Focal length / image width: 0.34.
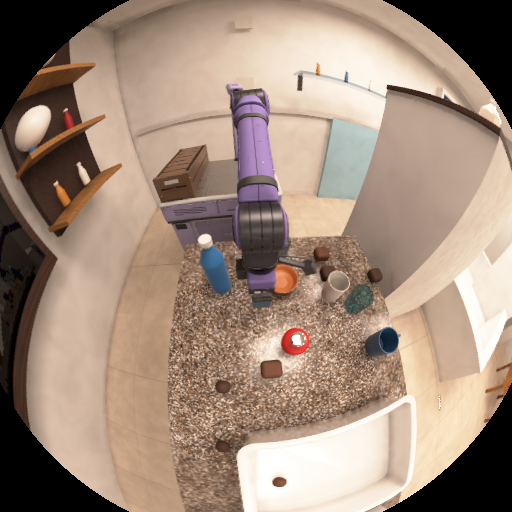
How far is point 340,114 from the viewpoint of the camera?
1.472 m

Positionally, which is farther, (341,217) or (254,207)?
(341,217)

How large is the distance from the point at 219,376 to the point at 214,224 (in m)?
0.820

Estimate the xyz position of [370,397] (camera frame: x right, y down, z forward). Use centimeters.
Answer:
(37.3, 46.1, 33.4)

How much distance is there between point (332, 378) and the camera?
0.400m

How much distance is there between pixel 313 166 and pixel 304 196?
507 millimetres

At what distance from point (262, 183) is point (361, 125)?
2.496 metres

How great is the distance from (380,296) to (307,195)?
226.4cm

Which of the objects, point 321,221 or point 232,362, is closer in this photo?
point 232,362

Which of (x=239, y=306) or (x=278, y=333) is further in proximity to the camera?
(x=239, y=306)

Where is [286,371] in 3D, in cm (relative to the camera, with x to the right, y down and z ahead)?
(9.1, 34.5, 42.9)

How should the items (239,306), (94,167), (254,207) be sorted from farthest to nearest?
(94,167) → (239,306) → (254,207)

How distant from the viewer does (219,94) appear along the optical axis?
1.294 m

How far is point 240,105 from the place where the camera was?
0.273 m

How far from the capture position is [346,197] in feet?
8.080

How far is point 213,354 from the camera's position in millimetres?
463

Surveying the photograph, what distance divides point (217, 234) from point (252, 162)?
2.857 ft

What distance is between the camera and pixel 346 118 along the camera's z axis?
59.20 inches

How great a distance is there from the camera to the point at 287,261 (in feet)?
1.048

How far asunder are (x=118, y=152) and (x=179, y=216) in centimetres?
161.1

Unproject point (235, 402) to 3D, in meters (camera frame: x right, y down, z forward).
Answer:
(-0.059, 0.425, 0.370)

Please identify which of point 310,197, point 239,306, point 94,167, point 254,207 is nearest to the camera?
point 254,207

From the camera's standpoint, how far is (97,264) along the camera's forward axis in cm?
117.4
